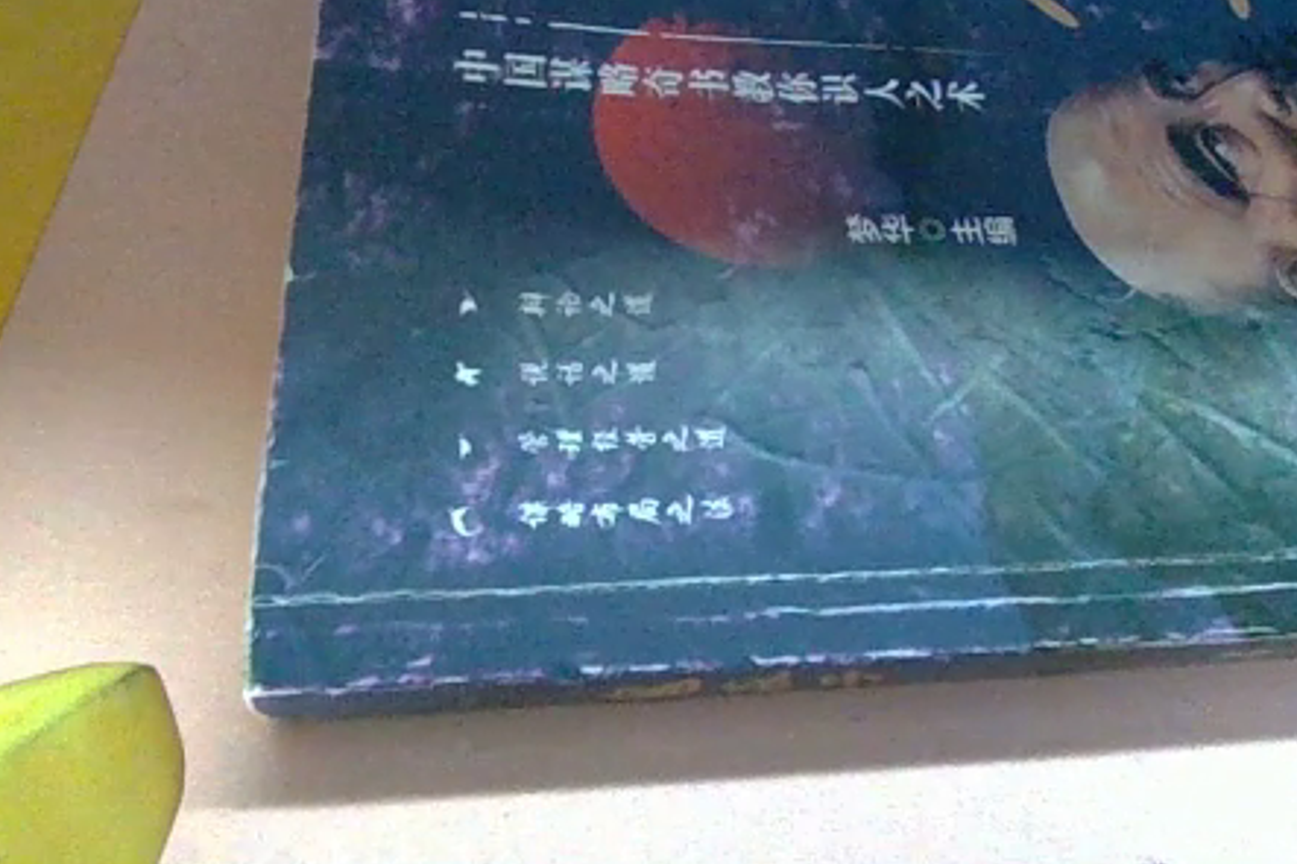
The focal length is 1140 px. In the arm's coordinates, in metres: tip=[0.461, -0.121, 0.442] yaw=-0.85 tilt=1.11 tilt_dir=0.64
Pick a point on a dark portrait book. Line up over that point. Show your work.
Dark portrait book: at (935, 200)
Going straight down, the gripper lands at: (700, 800)
Error right in the picture ≈ 0.025 m
Error up in the picture ≈ 0.066 m
Picture right, in the arm's axes = (cos(yaw), sin(yaw)) = (cos(-0.85), sin(-0.85)) = (0.660, -0.751)
Picture up, in the arm's axes = (-sin(yaw), cos(yaw)) = (0.751, 0.660)
Move = error right × picture right + error up × picture up = 0.025 × (0.660, -0.751) + 0.066 × (0.751, 0.660) = (0.066, 0.025) m
Target = tip + move = (0.461, -0.121) + (0.066, 0.025) = (0.527, -0.096) m
Distance to move = √(0.066² + 0.025²) = 0.071 m
Lined up already (within 0.02 m)? 0.071 ≥ 0.02, so no
